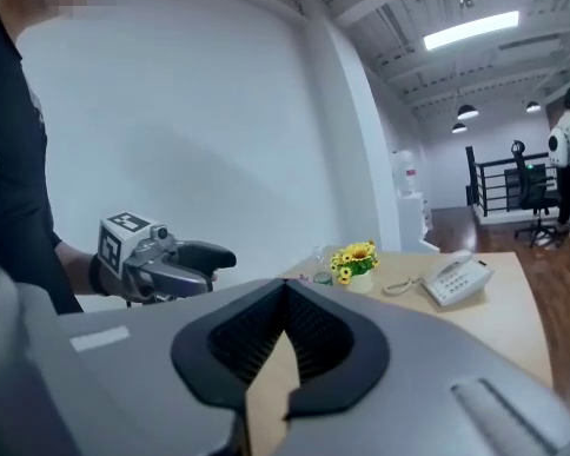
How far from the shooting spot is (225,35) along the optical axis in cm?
62.2

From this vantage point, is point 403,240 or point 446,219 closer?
point 403,240

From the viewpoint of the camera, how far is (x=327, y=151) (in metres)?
1.200

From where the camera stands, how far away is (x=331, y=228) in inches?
48.17

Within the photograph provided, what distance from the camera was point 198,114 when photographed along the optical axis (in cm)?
62.0

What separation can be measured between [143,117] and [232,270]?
2.377ft

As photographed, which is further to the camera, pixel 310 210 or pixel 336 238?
pixel 336 238

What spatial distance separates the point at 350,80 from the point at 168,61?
1.199 metres

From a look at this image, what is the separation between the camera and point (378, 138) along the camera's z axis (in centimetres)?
124.7

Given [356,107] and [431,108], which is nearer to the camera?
[356,107]

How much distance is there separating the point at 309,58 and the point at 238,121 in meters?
1.043

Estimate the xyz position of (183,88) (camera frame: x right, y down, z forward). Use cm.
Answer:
(-45.0, -57.9, 55.8)

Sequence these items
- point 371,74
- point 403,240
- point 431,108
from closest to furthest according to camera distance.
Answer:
point 403,240 → point 371,74 → point 431,108

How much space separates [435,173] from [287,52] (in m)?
5.267

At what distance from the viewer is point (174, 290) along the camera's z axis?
0.625 ft

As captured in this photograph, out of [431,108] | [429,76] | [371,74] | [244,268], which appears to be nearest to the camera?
[244,268]

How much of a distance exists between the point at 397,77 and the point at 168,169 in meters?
3.740

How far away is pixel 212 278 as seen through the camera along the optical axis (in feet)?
0.932

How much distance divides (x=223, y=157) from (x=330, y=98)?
991mm

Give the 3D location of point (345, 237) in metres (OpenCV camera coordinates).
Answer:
(0.468, 0.081, 1.349)

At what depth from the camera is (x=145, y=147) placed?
511 mm

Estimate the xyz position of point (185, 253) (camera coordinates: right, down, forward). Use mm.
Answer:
(-156, 45, 265)

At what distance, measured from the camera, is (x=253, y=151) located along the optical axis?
0.810 metres
